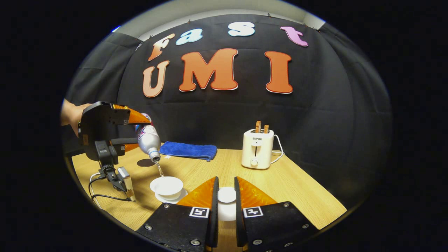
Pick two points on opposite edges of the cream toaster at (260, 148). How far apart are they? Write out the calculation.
True span ≈ 11.8 cm
Edges: (242, 147), (272, 149)
Apparent span = √((272 - 242)² + (149 - 147)²) = 30 px
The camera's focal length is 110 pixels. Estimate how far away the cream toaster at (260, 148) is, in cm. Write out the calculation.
Distance from the camera = focal length · true span / apparent span = 110 · 11.8 / 30 = 43.3 cm
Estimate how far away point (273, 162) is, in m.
0.474
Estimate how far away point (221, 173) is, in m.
0.400
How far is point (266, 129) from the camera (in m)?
0.452
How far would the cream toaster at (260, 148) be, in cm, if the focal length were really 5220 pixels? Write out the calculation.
Distance from the camera = focal length · true span / apparent span = 5220 · 11.8 / 30 = 2053.2 cm
